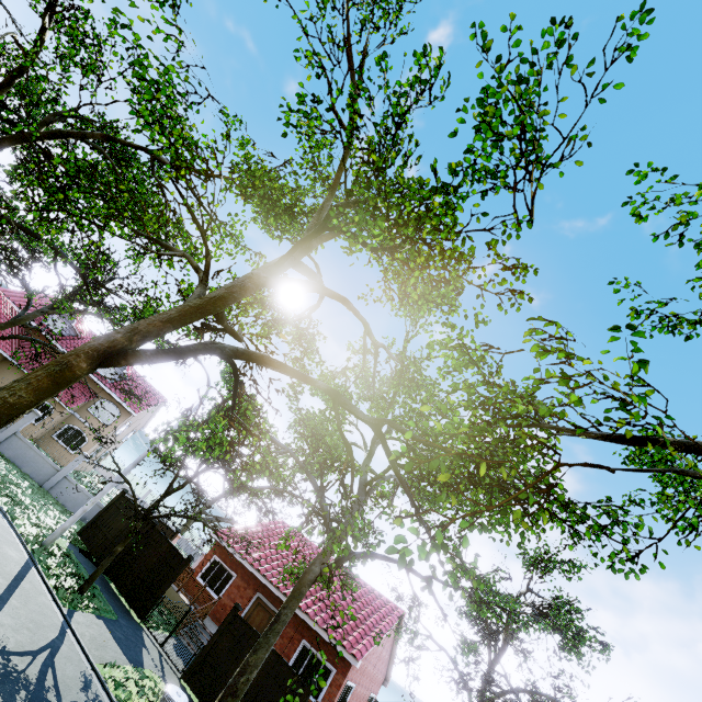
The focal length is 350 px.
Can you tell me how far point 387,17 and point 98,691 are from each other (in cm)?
1884

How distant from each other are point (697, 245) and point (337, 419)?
721cm

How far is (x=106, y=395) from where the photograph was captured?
3120 cm

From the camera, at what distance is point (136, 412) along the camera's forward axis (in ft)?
103

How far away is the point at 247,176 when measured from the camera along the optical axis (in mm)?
10852

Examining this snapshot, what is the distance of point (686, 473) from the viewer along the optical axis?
4.21 m

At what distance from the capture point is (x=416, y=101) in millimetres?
5613

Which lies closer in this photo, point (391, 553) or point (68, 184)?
point (391, 553)

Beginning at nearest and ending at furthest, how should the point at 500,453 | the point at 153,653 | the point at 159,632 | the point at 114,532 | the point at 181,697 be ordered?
the point at 500,453 < the point at 181,697 < the point at 153,653 < the point at 159,632 < the point at 114,532

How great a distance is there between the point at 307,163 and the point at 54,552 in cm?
1692

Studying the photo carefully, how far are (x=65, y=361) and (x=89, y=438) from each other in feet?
102

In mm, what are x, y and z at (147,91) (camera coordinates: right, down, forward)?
(-3437, -4382, 5930)

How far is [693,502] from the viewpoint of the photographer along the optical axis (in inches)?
215

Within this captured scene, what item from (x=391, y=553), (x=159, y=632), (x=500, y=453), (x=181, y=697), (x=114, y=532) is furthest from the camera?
(x=114, y=532)

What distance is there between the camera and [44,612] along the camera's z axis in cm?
976

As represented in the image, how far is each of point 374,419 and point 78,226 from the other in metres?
11.1

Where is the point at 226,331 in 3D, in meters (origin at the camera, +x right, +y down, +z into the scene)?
(-2.86, -0.44, 8.05)

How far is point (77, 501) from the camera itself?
66.6 ft

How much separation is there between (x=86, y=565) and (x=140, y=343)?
14.7 meters

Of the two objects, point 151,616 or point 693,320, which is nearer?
point 693,320

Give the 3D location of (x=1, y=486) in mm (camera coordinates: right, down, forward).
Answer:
(-15109, 5858, 15180)

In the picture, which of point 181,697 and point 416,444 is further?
point 416,444

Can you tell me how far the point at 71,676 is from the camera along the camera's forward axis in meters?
8.36
